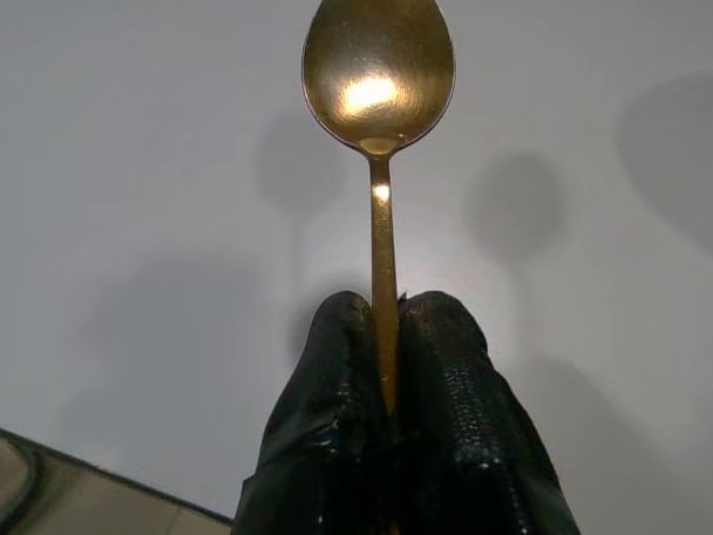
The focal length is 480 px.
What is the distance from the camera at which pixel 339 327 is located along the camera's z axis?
7.9 cm

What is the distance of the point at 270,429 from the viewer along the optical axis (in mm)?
67

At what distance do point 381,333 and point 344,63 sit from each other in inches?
2.84

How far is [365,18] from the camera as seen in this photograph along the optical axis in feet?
0.400

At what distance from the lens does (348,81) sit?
12.2 centimetres

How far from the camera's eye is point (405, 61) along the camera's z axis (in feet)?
0.413

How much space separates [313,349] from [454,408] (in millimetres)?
24

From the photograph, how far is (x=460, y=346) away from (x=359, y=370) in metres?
0.017

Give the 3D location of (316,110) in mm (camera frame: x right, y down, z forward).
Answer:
(-10, -39, 118)

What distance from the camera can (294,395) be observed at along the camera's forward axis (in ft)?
0.224

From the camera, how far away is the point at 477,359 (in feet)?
0.236

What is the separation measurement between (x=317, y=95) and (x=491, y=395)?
84mm

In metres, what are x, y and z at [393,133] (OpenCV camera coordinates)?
(0.010, -0.035, 0.125)

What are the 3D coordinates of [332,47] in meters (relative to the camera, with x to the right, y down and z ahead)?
(-0.006, -0.056, 0.121)

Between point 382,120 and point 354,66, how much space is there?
0.050 feet

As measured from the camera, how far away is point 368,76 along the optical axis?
0.124 m

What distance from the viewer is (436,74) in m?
0.127

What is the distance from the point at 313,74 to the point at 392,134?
0.025m
